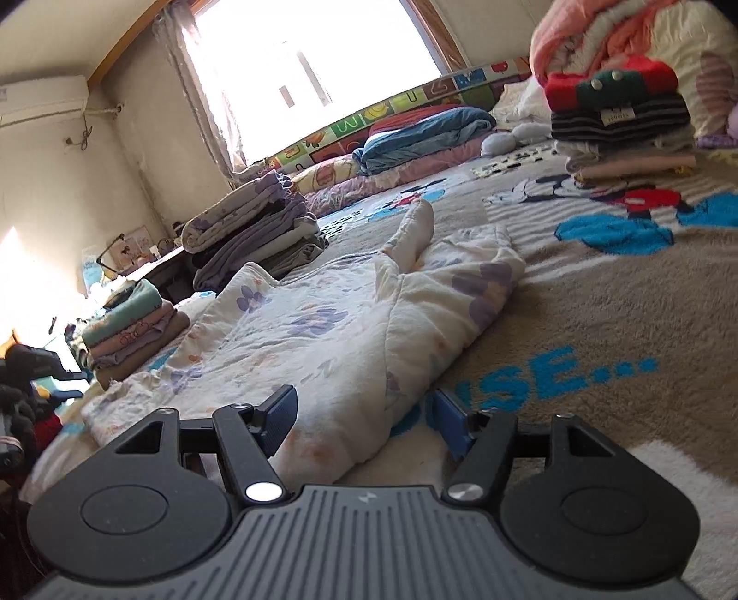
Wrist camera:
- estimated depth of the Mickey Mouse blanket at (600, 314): 6.1 inches
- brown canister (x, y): Not in view
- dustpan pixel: Dustpan not found
